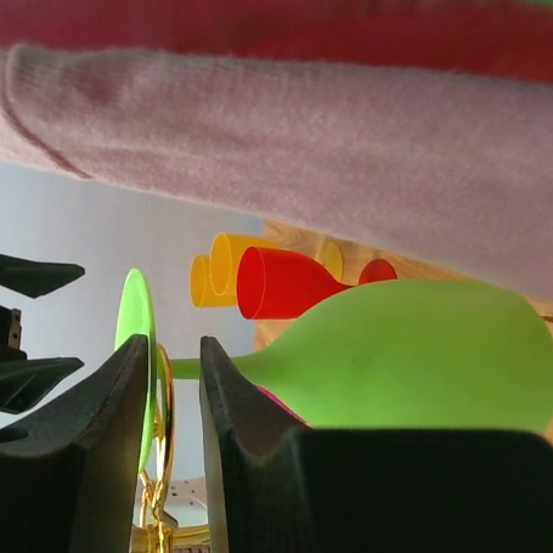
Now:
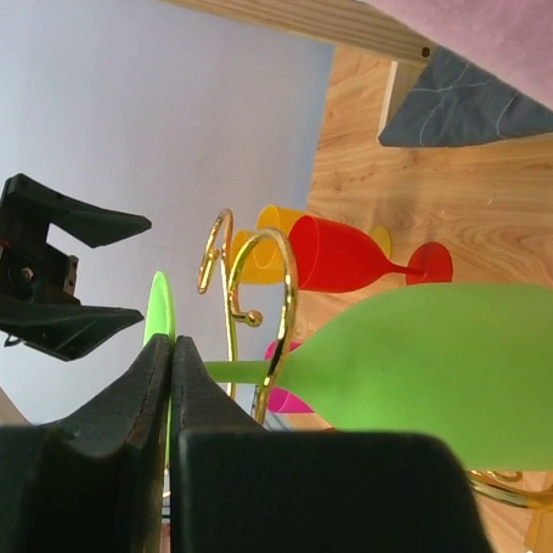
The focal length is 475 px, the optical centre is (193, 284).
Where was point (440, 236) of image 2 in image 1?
[385, 253]
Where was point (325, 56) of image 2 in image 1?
hidden
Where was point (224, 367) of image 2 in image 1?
moved
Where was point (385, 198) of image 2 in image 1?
hidden
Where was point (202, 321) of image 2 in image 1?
[172, 341]
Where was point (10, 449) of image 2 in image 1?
on the gripper
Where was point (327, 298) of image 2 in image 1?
hidden
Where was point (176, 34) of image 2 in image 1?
hidden
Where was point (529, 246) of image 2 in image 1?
hidden
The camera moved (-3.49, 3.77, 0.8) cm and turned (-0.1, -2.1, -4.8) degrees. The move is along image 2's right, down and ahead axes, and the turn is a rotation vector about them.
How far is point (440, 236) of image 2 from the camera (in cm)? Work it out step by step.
Match in image 1: (385, 253)
Lens distortion: small
Corrected for the turn = (385, 253) rotated by (0.1, 2.1, 4.8) degrees = (408, 269)
Disparity in y = 269 − 236 = 33 px
Pixels from centre = 269 − 284 = -15 px
Depth = (focal length × move down − pixels from centre × move ahead) / disparity = (475 × 3.77 − (-15) × 0.8) / 33 = (1790.75 − (-12)) / 33 = 1802.75 / 33 = 54.6 cm
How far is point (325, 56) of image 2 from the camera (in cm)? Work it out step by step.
Match in image 1: hidden, so can't triangulate
Depth ≈ 91.3 cm
